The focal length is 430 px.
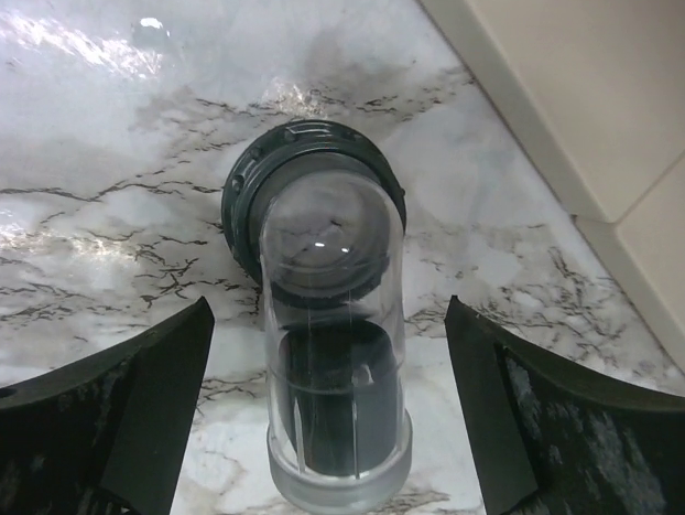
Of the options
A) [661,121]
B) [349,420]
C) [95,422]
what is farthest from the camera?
[661,121]

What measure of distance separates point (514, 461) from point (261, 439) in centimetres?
13.8

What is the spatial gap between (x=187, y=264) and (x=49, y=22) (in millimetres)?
85

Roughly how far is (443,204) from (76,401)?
14.6cm

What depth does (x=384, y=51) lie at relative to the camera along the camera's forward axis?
154mm

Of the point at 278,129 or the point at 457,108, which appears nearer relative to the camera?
the point at 278,129

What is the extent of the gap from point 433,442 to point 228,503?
0.11 meters

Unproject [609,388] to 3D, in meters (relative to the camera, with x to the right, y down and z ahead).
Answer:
(0.047, 0.023, 0.075)

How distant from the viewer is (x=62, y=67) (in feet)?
0.43

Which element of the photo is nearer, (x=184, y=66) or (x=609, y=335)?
(x=184, y=66)

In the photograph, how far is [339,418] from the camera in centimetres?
13.6

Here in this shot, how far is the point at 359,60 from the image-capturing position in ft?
0.50

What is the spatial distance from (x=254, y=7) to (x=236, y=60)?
1.7 cm

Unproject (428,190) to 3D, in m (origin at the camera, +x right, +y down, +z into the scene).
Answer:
(0.035, -0.028, 0.177)

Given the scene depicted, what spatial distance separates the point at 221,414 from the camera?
7.48 inches

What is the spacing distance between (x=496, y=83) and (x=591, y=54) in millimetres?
33

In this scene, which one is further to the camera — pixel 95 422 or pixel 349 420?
pixel 349 420

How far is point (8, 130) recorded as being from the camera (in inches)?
5.27

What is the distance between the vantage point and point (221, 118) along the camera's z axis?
148 millimetres

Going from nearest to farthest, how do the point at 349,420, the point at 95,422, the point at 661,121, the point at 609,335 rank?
1. the point at 95,422
2. the point at 349,420
3. the point at 661,121
4. the point at 609,335

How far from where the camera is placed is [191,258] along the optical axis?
6.40 inches

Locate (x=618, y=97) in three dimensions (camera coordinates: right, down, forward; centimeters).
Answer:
(10.0, -5.8, 15.5)

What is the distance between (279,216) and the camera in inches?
5.19
